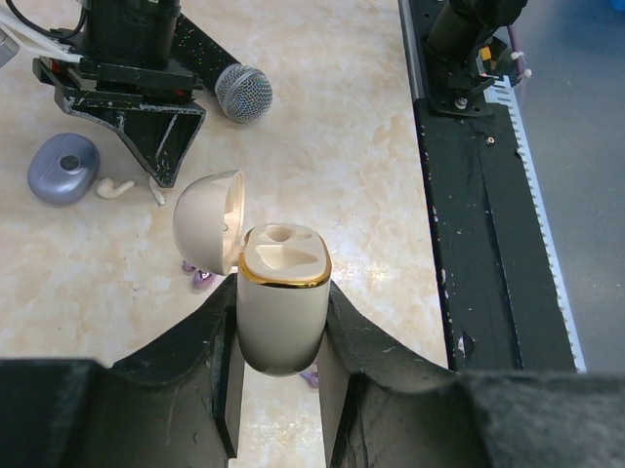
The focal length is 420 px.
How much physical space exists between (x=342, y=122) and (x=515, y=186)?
195 millimetres

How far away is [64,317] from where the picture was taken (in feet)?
0.999

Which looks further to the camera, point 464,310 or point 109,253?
point 464,310

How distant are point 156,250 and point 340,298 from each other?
0.263 m

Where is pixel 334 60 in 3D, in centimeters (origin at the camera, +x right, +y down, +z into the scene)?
(2.4, -19.6, 47.9)

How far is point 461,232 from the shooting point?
425mm

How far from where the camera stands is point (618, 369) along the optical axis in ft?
1.327

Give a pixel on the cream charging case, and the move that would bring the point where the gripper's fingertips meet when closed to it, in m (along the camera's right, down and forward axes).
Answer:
[283,336], offset (0.005, 0.004, -0.055)

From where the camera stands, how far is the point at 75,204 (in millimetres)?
340

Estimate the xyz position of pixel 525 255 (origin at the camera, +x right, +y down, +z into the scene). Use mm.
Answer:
(208, 22, 429)

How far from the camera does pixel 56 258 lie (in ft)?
1.047

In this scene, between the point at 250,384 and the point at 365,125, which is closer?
the point at 250,384

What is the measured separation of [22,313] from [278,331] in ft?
0.970

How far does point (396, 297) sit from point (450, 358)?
0.069 meters

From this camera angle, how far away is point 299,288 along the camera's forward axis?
91 millimetres

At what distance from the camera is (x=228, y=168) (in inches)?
15.39

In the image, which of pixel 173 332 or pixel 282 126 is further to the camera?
pixel 282 126

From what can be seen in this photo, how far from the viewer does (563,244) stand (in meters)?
0.450
